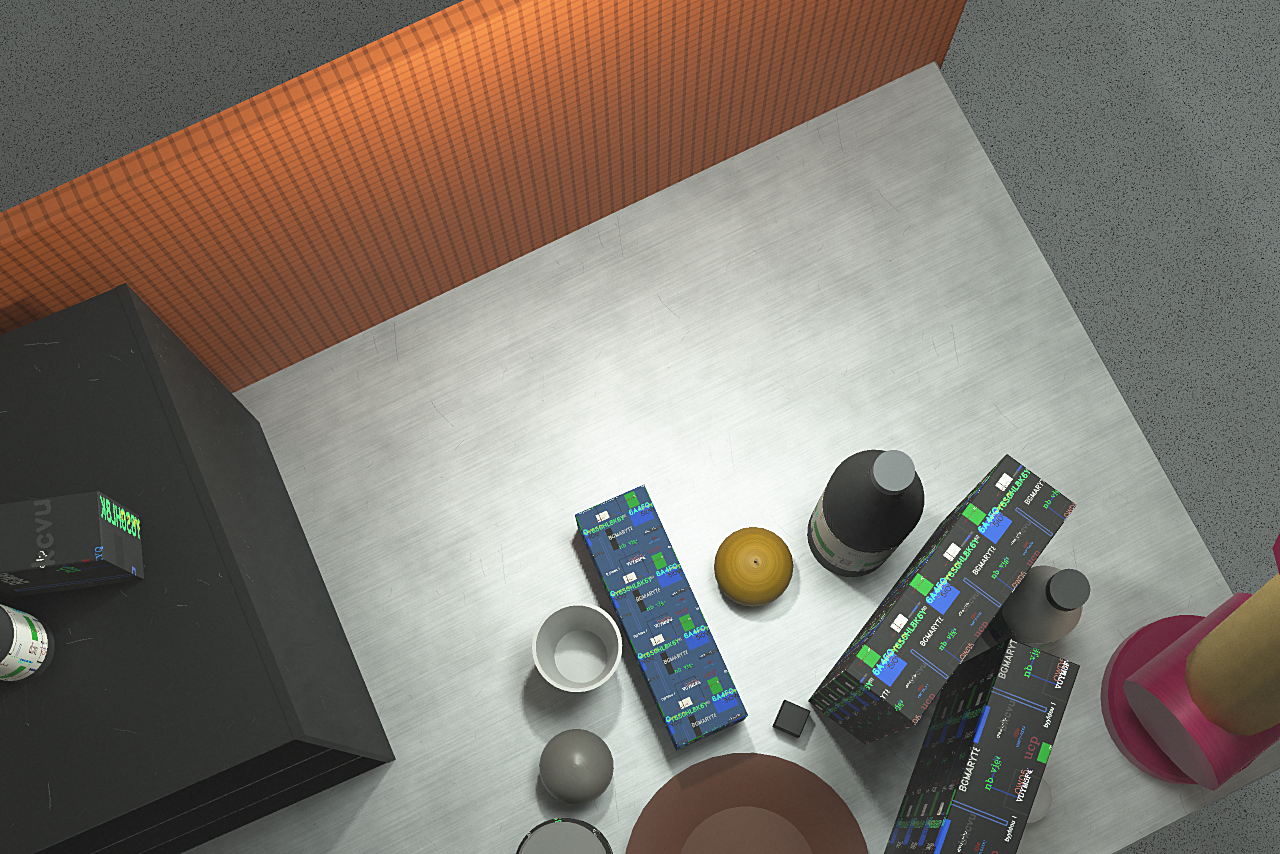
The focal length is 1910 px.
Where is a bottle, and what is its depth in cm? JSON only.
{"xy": [1040, 608], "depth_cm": 146.6}
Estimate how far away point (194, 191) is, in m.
1.260
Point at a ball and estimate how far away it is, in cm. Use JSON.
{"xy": [576, 766], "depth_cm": 156.1}
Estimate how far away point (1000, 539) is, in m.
1.341
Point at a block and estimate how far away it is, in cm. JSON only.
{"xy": [791, 718], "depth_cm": 160.7}
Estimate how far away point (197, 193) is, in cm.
126.5
